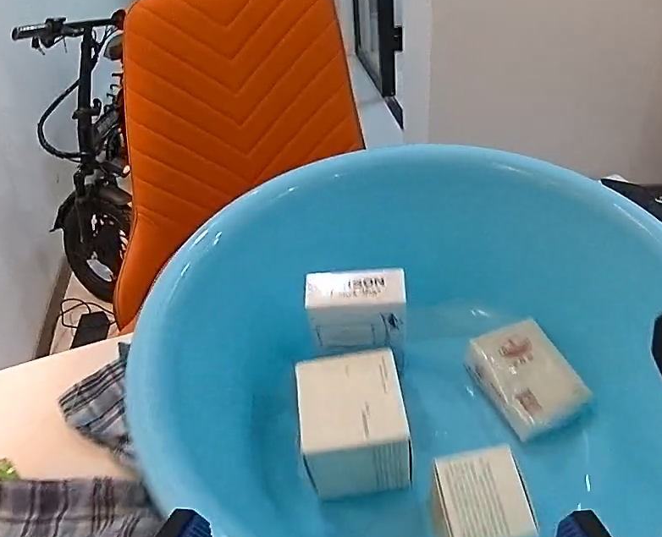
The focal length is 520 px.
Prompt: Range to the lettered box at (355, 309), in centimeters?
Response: Depth: 28.7 centimeters.

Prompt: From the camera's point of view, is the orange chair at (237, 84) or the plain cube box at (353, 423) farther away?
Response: The orange chair is more distant.

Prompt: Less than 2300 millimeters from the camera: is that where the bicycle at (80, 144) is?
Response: Yes.

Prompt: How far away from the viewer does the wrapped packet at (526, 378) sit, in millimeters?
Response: I'd estimate 304 millimeters.

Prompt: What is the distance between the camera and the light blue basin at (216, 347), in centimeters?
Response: About 27.4 centimeters.

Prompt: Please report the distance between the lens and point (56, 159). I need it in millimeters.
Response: The depth is 1696 millimeters.

